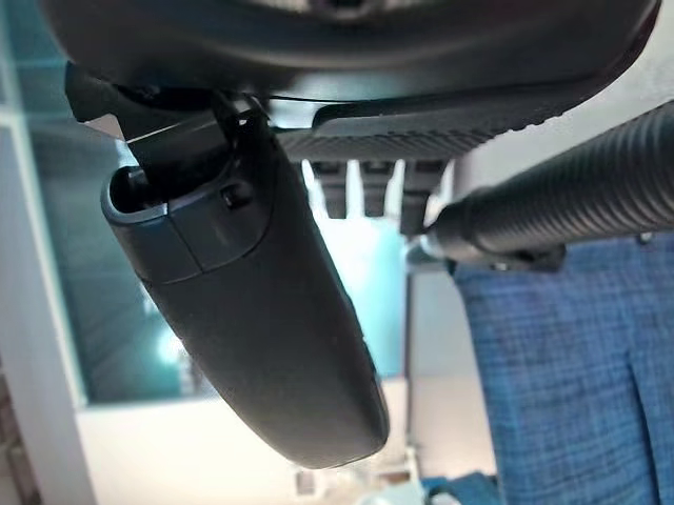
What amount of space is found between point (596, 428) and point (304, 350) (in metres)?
0.252

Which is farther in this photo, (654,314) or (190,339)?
(654,314)

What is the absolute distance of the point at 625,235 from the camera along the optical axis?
0.361 feet

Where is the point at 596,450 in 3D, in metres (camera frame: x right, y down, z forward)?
(0.174, 0.125, 0.211)

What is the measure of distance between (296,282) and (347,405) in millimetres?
35

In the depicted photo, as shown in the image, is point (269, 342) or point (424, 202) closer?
point (269, 342)

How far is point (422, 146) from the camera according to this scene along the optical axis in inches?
2.94

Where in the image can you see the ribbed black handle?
(569,206)

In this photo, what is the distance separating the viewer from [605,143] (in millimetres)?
106

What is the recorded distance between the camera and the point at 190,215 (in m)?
0.051

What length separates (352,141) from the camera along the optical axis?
7.4 centimetres

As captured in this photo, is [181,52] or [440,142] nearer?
[181,52]

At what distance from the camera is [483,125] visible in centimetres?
6.0

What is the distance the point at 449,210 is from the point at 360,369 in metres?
0.135

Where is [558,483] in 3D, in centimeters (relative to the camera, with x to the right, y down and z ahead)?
(14.3, 14.0, 20.3)

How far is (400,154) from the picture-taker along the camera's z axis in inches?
3.12

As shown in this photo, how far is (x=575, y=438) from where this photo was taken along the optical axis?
21.0cm

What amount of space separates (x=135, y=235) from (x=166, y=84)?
2.4 centimetres
